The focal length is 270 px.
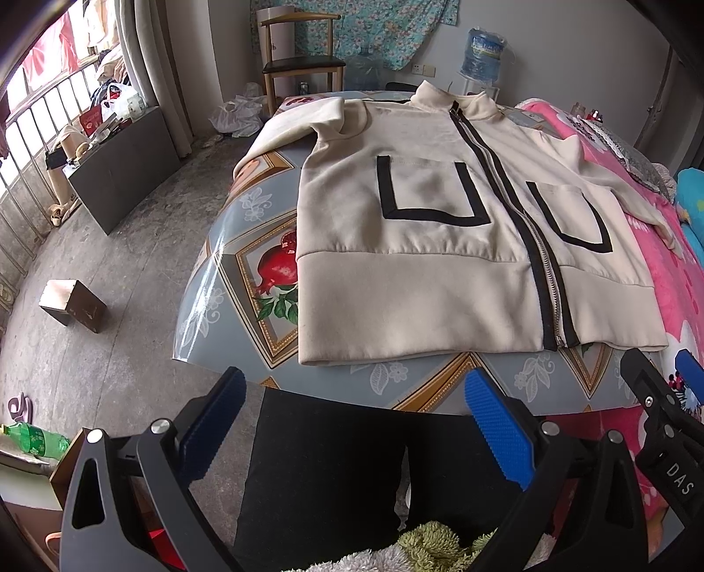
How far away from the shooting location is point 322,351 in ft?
0.590

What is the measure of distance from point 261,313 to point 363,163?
22.1 cm

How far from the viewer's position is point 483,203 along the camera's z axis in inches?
10.57

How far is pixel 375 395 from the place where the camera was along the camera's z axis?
18.4 centimetres

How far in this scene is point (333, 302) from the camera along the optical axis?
19.8cm

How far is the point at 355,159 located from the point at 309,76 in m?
1.730

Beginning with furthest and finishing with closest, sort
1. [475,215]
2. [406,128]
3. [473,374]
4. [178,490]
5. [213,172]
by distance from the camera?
[213,172] > [406,128] > [475,215] > [473,374] > [178,490]

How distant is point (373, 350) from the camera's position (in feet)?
0.607

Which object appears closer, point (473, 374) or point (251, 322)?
point (473, 374)

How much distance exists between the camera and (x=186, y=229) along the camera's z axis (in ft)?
2.899

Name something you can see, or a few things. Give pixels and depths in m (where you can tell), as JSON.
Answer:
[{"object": "table", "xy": [247, 273], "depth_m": 0.224}, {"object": "wooden chair", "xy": [304, 66], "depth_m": 0.911}, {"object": "cream zip-up jacket", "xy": [423, 247], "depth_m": 0.225}, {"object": "small brown box", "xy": [73, 306]}]

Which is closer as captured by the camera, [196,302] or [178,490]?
[178,490]

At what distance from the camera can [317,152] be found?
30.5 cm

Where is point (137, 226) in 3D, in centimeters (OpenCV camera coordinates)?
(-96.3, -31.1, 89.7)

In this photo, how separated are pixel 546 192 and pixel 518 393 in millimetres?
309

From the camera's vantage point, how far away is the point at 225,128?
120.4 centimetres

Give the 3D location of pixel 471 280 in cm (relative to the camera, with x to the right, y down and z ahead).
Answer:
(10.0, -1.3, 21.2)

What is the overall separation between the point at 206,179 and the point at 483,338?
1.298 meters
